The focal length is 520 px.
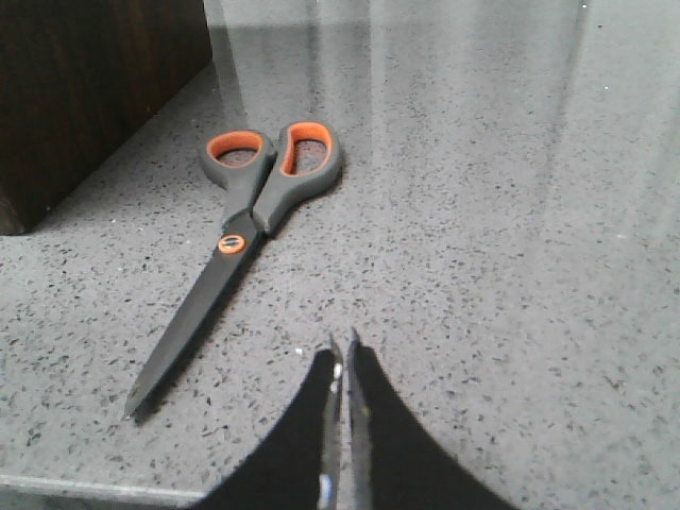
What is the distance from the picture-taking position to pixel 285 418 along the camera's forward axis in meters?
0.081

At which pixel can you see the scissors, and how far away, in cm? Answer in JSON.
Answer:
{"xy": [239, 239], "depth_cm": 22.5}

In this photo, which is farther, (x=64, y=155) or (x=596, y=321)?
(x=64, y=155)

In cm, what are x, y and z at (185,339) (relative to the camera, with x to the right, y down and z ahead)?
(-5.3, 3.4, 18.3)

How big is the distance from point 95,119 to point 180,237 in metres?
0.103

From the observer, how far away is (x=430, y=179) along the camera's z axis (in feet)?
0.915

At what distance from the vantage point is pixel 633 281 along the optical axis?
8.23 inches

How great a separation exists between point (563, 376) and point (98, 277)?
0.183m

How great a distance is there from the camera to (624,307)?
7.78 inches

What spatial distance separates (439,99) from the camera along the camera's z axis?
0.367 m

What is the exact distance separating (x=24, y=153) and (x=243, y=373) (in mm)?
156

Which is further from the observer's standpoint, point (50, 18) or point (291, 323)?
point (50, 18)

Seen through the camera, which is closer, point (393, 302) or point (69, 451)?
point (69, 451)

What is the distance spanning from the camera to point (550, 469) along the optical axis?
0.148m

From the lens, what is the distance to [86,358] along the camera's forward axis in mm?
184

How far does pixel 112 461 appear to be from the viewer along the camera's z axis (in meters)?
0.152

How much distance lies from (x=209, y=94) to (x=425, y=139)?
6.83 inches

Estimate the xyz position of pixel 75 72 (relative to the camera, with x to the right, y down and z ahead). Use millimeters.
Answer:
(-135, -88, 274)
